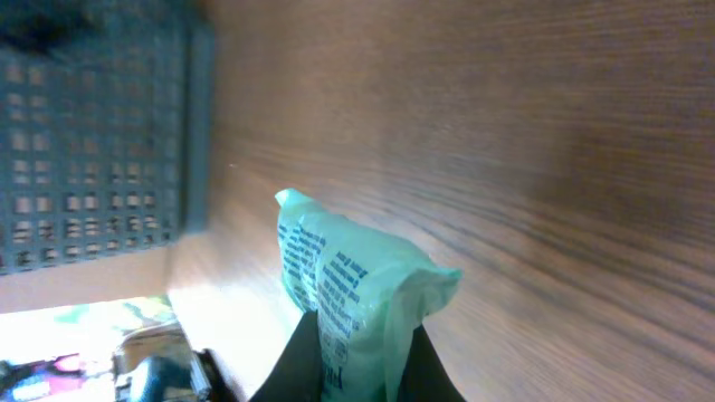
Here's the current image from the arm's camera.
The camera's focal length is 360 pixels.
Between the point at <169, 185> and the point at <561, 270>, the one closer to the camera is the point at <561, 270>.
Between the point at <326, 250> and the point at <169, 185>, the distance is 50.9 centimeters.
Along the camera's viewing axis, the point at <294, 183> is 32.2 centimeters out.
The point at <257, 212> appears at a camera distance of 39.1 centimeters.
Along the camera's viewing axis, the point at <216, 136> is 50.6 centimeters out.
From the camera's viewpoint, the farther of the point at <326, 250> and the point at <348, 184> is the point at <348, 184>.
